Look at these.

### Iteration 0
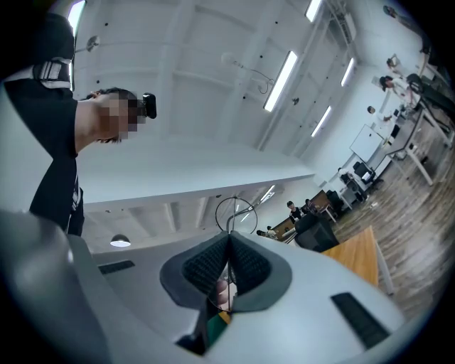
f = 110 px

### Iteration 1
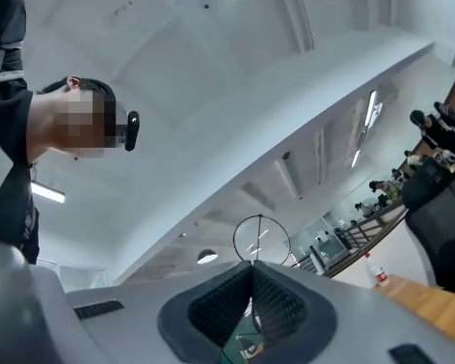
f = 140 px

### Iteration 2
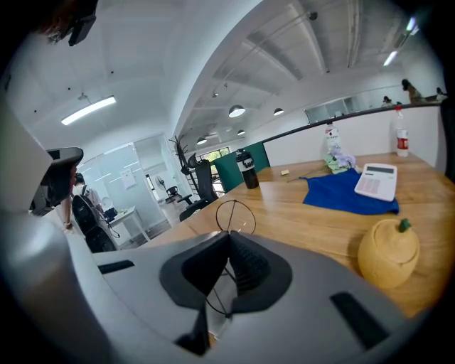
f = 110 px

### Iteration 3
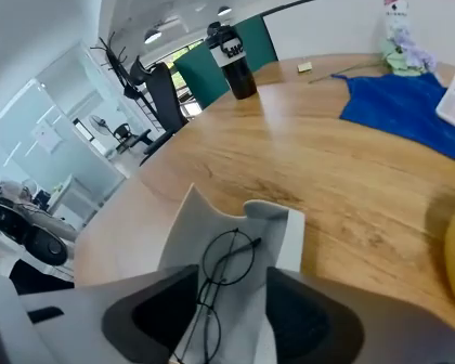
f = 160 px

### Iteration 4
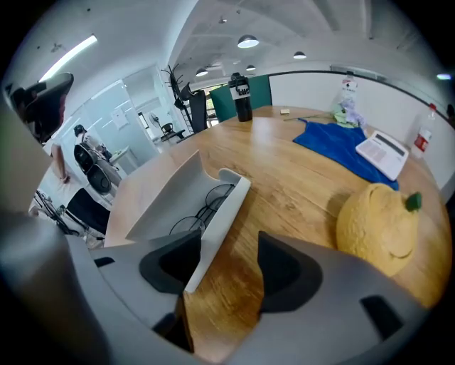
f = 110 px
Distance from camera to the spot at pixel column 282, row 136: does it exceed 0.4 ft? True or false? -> True
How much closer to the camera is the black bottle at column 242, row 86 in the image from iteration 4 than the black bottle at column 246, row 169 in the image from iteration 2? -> 0.5 ft
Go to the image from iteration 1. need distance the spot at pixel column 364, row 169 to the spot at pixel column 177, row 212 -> 19.7 ft
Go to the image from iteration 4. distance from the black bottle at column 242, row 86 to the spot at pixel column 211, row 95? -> 2.8 ft
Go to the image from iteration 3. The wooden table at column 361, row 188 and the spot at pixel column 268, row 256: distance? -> 0.4 ft
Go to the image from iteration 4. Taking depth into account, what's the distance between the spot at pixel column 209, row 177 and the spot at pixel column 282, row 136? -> 0.7 ft
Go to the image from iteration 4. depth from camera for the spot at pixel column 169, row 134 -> 11.6 ft
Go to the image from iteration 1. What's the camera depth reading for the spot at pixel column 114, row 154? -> 7.2 ft
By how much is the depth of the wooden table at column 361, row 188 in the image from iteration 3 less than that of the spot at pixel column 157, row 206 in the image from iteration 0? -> 9.8 ft
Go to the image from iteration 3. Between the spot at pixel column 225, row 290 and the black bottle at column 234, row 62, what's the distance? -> 1.5 ft
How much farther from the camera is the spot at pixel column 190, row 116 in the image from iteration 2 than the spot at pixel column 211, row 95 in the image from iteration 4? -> 8.9 ft
